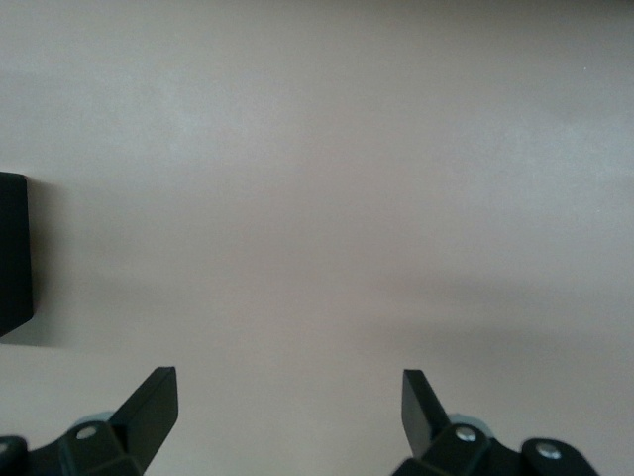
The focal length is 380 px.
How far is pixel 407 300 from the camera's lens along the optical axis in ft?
1.843

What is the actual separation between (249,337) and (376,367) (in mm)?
198

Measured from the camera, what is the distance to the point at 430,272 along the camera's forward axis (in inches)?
21.84

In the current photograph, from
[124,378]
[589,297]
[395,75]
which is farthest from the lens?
[124,378]

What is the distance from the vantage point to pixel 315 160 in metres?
0.537

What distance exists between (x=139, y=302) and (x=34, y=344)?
185 millimetres

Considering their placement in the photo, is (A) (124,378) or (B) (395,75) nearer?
(B) (395,75)

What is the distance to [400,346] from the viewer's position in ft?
1.877

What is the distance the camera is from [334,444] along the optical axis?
1.963 feet

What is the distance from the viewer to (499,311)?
1.837 ft

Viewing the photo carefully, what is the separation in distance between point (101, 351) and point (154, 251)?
0.184m

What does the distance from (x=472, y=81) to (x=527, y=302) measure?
0.324 meters

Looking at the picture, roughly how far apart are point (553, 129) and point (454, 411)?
1.423 feet

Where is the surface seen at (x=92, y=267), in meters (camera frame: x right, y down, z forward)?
(-0.340, 0.041, 0.570)

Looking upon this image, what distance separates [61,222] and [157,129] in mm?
201

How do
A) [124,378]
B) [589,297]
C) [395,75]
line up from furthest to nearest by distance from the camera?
[124,378] → [589,297] → [395,75]

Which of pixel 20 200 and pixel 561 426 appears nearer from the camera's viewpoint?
pixel 20 200

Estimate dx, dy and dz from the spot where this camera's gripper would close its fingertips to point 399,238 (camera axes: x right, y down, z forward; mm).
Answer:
(125, -61, 385)

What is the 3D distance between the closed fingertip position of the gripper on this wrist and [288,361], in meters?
0.437

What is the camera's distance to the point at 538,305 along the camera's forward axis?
0.557 m

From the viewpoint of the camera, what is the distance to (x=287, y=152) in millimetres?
537

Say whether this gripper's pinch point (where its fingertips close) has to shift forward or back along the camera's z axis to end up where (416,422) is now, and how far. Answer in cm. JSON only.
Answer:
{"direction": "back", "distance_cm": 3.5}

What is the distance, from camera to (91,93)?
21.02 inches

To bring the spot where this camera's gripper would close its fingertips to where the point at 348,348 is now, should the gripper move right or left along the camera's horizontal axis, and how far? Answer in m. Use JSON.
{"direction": "right", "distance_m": 0.054}

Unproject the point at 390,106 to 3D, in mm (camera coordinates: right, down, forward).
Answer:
(98, -182, 524)

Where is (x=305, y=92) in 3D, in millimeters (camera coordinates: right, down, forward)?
(-19, -201, 525)

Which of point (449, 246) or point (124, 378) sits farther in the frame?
point (124, 378)
